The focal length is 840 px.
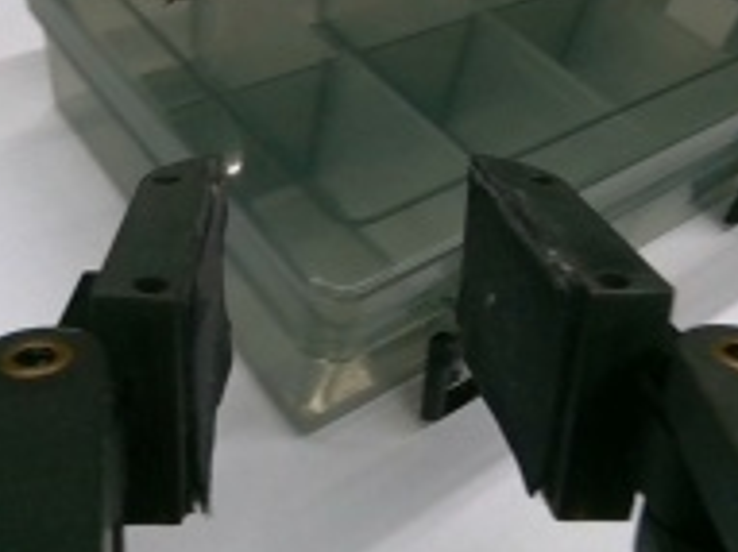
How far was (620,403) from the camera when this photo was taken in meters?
0.082

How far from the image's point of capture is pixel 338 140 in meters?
0.171

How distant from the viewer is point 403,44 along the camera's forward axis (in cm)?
21.3

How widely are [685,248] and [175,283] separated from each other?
0.629 feet

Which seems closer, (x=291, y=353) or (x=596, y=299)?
(x=596, y=299)

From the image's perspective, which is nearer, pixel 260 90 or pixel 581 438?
pixel 581 438

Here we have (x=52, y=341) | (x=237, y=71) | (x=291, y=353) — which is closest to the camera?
(x=52, y=341)

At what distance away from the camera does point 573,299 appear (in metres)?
0.079

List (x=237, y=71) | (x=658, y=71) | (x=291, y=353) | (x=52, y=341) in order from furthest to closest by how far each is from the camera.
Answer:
(x=658, y=71) > (x=237, y=71) > (x=291, y=353) > (x=52, y=341)

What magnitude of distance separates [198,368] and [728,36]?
24.4 centimetres

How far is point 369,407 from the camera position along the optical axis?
18.6cm

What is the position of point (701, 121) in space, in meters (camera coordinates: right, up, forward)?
(0.075, 0.035, 0.195)

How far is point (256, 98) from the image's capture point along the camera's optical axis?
0.177 m

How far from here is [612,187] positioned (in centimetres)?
18.1

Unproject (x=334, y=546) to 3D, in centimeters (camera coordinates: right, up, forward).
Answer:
(-0.7, -5.2, 16.4)

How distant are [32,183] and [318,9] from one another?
0.102 meters

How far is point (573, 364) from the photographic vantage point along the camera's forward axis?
0.262ft

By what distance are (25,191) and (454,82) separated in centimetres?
12.0

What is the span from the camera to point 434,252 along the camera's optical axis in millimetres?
153

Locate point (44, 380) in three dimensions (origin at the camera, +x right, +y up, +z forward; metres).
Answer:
(-0.027, -0.009, 0.069)

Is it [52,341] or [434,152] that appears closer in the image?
[52,341]

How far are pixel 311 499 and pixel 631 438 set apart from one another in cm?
9.9
